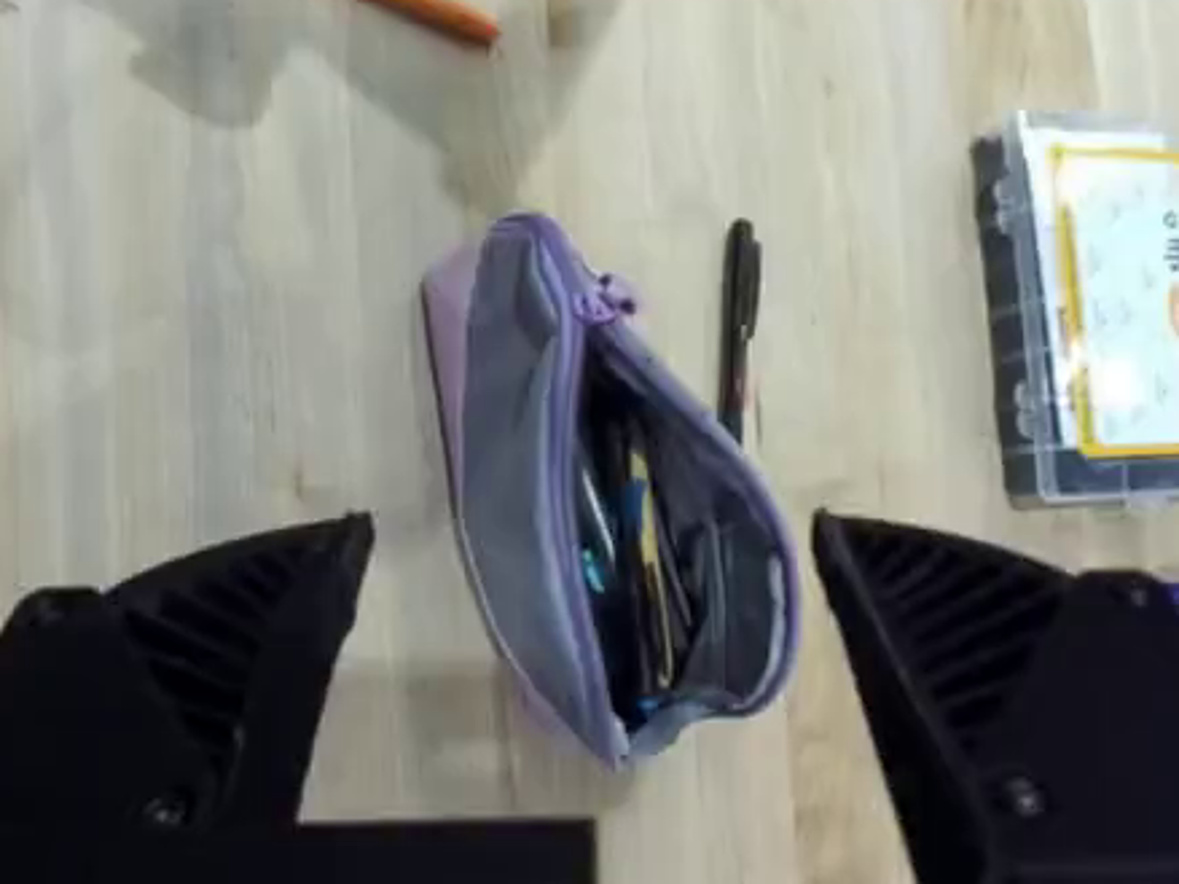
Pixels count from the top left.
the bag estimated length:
21 cm
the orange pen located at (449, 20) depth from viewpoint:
43 cm
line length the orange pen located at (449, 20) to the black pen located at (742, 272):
17 cm
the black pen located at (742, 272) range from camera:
46 cm
